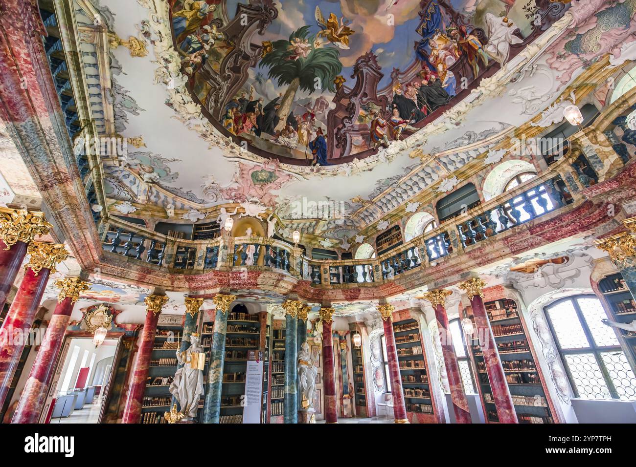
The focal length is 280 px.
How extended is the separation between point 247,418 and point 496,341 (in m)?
10.7

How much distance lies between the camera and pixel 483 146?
11.1 meters

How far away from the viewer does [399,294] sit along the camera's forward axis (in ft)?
42.4

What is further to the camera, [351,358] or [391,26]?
[351,358]

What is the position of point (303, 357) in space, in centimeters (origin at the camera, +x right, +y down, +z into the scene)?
(-62, 519, 1171)

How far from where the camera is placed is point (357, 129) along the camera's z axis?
12773 millimetres

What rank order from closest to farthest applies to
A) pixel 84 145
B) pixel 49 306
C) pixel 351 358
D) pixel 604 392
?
pixel 84 145 → pixel 604 392 → pixel 49 306 → pixel 351 358

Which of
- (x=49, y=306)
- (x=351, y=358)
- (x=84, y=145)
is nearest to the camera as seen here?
(x=84, y=145)

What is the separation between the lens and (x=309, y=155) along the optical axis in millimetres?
13109

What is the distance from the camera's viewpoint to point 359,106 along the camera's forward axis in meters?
12.6

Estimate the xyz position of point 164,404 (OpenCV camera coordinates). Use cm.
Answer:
(-686, 765, 1252)

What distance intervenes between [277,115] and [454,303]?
12.1 m

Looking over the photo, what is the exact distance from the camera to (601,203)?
734 centimetres

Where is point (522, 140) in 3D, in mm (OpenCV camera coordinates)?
(7685, -3507, 10562)

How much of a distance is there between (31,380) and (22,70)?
8337 mm

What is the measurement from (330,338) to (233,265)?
5809 mm

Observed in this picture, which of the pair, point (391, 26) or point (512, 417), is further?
point (391, 26)

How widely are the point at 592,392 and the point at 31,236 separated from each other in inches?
658

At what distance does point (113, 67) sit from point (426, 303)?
15.6 meters

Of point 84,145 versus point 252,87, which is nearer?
point 84,145

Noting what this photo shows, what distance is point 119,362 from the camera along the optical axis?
1341 cm

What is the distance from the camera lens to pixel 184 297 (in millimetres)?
12227

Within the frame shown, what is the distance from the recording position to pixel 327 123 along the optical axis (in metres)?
13.0
